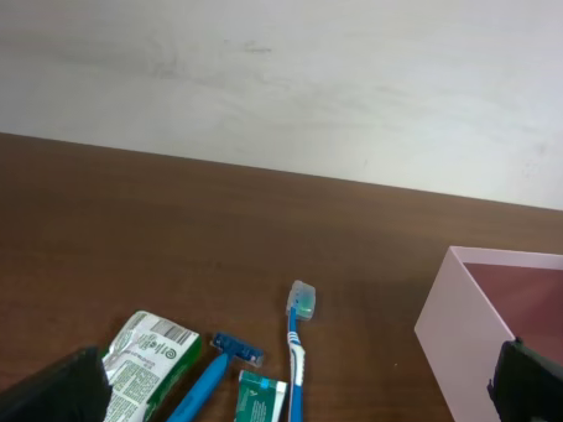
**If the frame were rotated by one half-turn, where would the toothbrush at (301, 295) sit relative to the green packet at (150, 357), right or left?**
Left

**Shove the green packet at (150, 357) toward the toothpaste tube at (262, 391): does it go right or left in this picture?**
Right

